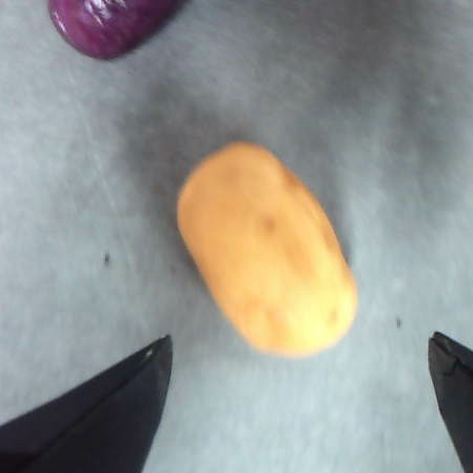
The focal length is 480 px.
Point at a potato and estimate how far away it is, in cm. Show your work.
Pixel: (268, 251)
Edges: (215, 152), (318, 352)
Span in the image = √((318 - 215)² + (352 - 152)²) = 225 px
Actual span ≈ 9.3 cm
Depth = focal length × actual span / span in the image = 480 × 9.3 / 225 = 19.8 cm
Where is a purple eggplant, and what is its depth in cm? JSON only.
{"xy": [111, 21], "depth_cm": 18.8}
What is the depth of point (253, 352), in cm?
23.8
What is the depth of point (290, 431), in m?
0.24
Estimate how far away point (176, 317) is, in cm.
22.9
